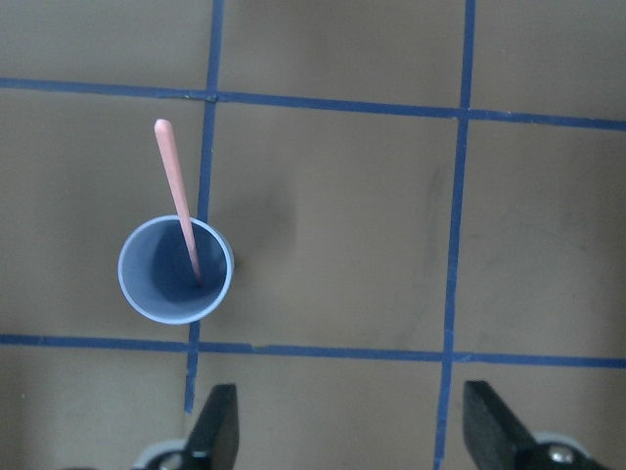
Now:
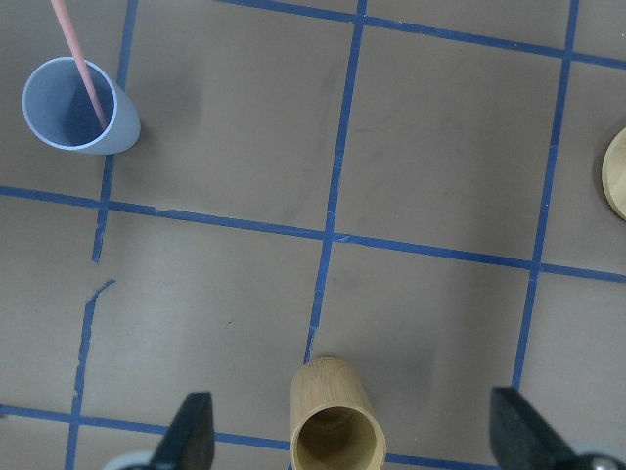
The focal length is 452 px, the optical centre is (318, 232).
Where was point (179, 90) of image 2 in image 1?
[269, 210]
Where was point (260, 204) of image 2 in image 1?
[369, 329]
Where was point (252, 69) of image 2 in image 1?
[349, 179]
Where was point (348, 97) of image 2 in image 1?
[458, 200]
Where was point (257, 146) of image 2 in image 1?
[361, 264]
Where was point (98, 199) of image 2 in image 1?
[186, 341]
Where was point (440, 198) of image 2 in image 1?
[568, 302]
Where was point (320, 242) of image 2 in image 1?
[439, 364]
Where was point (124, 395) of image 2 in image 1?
out of view
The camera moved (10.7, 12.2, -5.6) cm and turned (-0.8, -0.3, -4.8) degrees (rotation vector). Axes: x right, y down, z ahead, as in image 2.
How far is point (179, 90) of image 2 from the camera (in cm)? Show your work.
Same point in image 1: (269, 210)
Lens distortion: small
With the camera's turn undone = (269, 210) rotated by (0.8, 0.3, 4.8) degrees = (274, 200)
Shift in y = 200 - 90 = 110 px
Pixels from centre = 200 - 232 = -32 px
Depth = (focal length × move down - pixels from centre × move ahead) / shift = (452 × 12.2 - (-32) × (-5.6)) / 110 = (5514.4 - 179.2) / 110 = 5335.2 / 110 = 48.5 cm
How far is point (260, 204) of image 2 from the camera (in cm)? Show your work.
Same point in image 1: (369, 329)
Lens distortion: small
With the camera's turn undone = (369, 329) rotated by (0.8, 0.3, 4.8) degrees = (363, 326)
Shift in y = 326 - 204 = 122 px
Pixels from centre = 326 - 232 = 94 px
Depth = (focal length × move down - pixels from centre × move ahead) / shift = (452 × 12.2 - 94 × (-5.6)) / 122 = (5514.4 - (-526.4)) / 122 = 6040.8 / 122 = 49.5 cm
